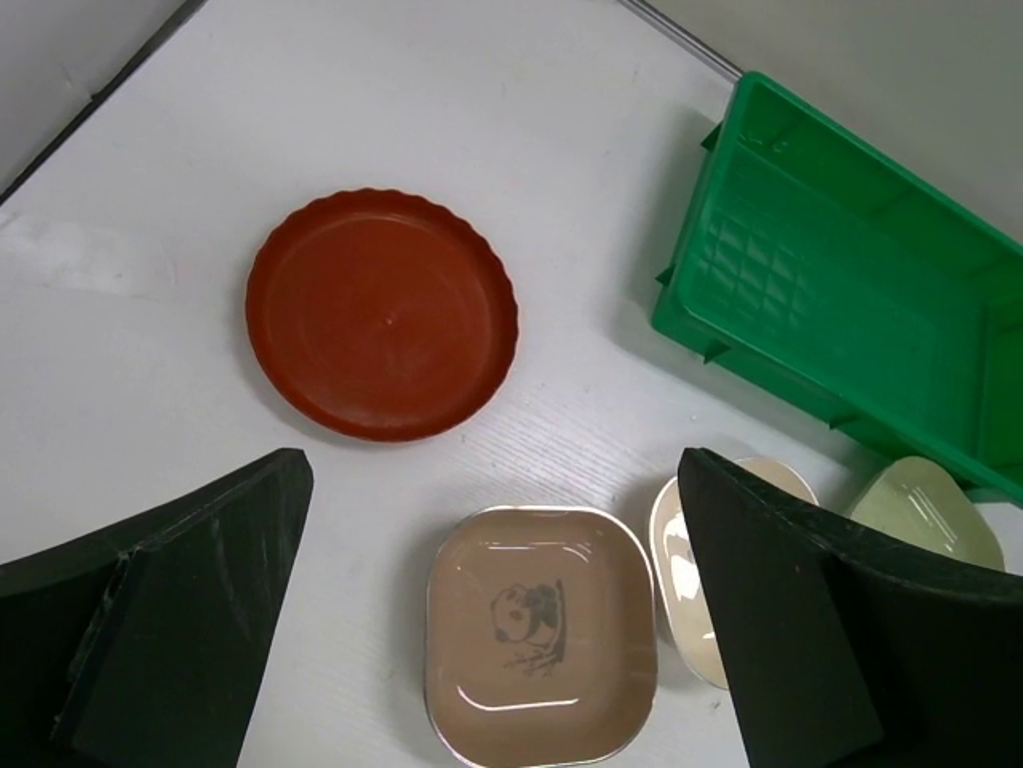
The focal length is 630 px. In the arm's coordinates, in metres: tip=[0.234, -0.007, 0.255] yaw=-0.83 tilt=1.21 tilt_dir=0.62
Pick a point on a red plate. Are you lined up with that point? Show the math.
Red plate: pixel (386, 314)
Spot straight below the gripper: (378, 539)
Gap right in the image ≈ -0.004 m
Gap up in the image ≈ 0.144 m
Image right, in the arm's axes = (cos(yaw), sin(yaw)) = (cos(-0.83), sin(-0.83)) = (0.675, -0.738)
Image up, in the arm's axes = (-sin(yaw), cos(yaw)) = (0.738, 0.675)
Move = gap right × image right + gap up × image up = -0.004 × (0.675, -0.738) + 0.144 × (0.738, 0.675) = (0.104, 0.100) m
Target = tip + move = (0.234, -0.007) + (0.104, 0.100) = (0.338, 0.093) m
Length of the move = √(0.104² + 0.100²) = 0.144 m
Lined up (within 0.02 m)? 0.144 ≥ 0.02, so no
